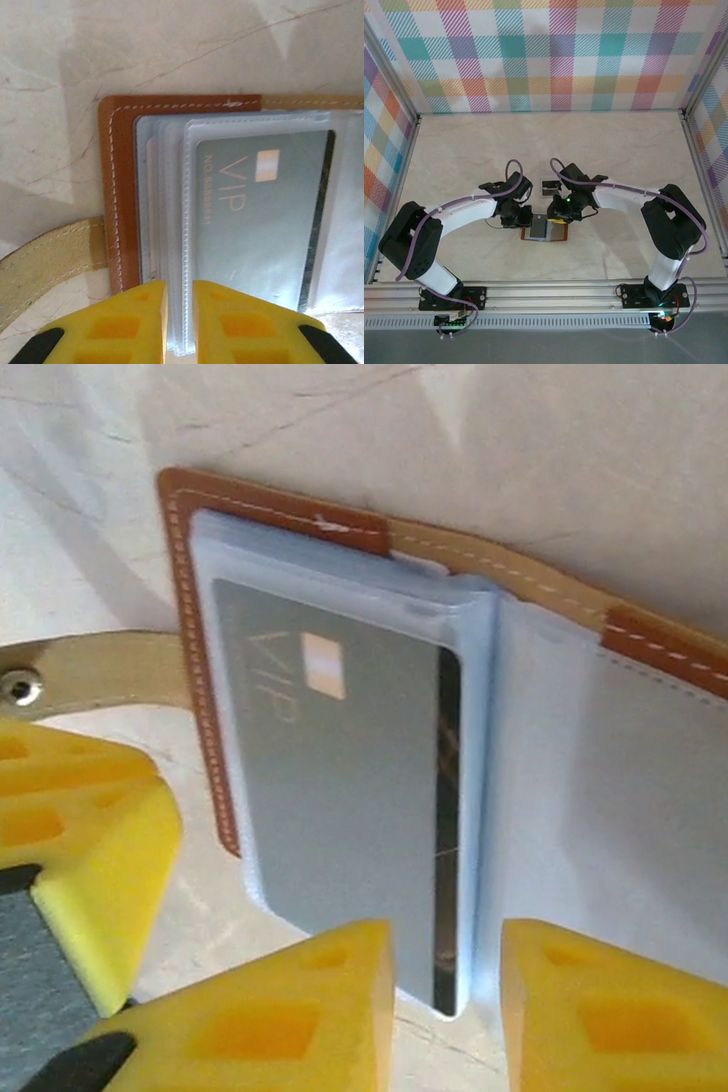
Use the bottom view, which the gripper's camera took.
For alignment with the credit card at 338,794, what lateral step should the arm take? My estimate is 2.0 cm left.
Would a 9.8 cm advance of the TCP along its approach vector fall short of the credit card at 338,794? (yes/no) no
